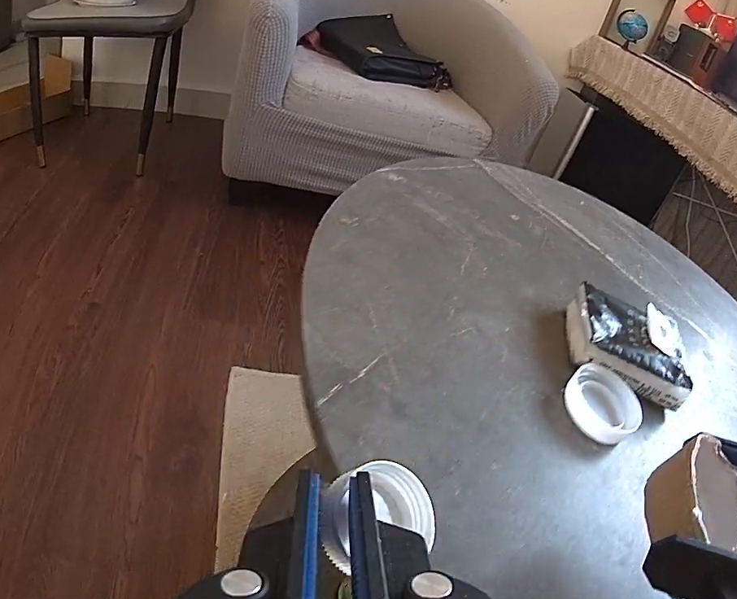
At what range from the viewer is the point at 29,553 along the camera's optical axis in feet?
1.582

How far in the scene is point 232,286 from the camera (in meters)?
0.984

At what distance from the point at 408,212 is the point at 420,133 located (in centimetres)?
83.1

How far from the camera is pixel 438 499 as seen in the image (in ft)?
0.517

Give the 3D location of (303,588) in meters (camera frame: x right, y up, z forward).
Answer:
(-0.011, -0.049, 0.075)

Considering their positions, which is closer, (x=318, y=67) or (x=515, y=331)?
(x=515, y=331)

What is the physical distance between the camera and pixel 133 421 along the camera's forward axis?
691mm

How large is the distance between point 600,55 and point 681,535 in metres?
1.754

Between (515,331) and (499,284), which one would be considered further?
(499,284)

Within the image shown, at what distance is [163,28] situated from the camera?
982mm

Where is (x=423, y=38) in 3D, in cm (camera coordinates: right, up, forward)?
(16.8, 76.0, 131.0)

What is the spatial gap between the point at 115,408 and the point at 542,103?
1059 millimetres

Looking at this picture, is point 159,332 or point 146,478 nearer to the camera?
point 146,478

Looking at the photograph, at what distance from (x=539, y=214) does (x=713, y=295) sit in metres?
0.219

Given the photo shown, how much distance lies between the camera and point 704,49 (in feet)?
4.307

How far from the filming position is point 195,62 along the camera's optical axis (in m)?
1.449

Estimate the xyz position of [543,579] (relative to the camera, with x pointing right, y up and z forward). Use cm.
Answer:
(6.2, -9.3, 14.4)

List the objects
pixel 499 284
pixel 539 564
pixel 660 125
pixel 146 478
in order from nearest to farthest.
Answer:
pixel 539 564 < pixel 499 284 < pixel 146 478 < pixel 660 125

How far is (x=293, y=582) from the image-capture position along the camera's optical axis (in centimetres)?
7.7

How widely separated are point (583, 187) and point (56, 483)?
168.2 cm

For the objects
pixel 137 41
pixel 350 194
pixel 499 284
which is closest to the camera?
pixel 499 284

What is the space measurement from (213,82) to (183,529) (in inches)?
55.58

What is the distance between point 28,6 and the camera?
6.062 ft
